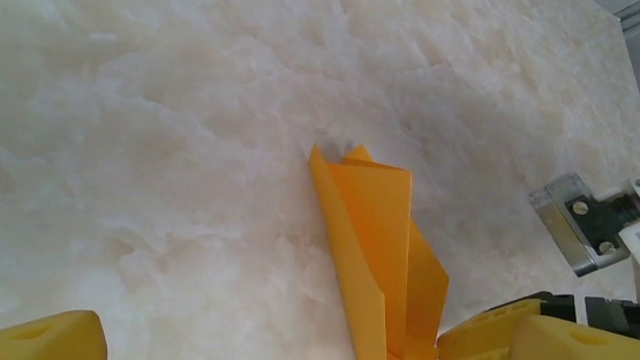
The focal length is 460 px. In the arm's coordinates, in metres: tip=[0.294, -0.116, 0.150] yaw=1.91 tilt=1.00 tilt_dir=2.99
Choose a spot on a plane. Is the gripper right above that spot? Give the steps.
Plane: at (375, 237)
Going straight down, the gripper lands at: (121, 344)
Offset right in the image ~ 0.118 m
Offset up in the image ~ 0.057 m
Image right, in the arm's axes = (cos(yaw), sin(yaw)) = (cos(1.91), sin(1.91)) = (-0.333, 0.943)
Image up, in the arm's axes = (-sin(yaw), cos(yaw)) = (-0.943, -0.333)
Move = offset right * image right + offset up * image up = 0.118 * (-0.333, 0.943) + 0.057 * (-0.943, -0.333) = (-0.093, 0.092) m
Target = tip + move = (0.294, -0.116) + (-0.093, 0.092) = (0.201, -0.024) m
Distance to move = sqrt((-0.093)**2 + 0.092**2) = 0.131 m
Lined up (within 0.02 m)? 0.131 >= 0.02, so no
